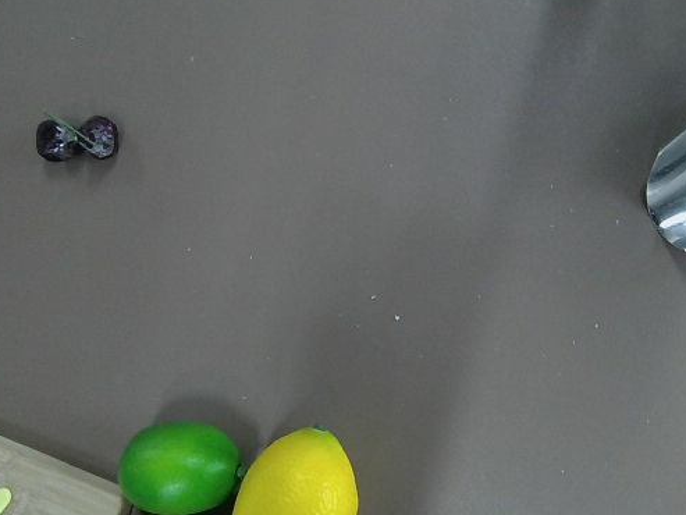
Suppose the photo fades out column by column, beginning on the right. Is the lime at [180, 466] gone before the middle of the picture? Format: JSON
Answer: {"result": "no"}
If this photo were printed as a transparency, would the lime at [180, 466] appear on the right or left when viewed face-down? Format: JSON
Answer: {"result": "right"}
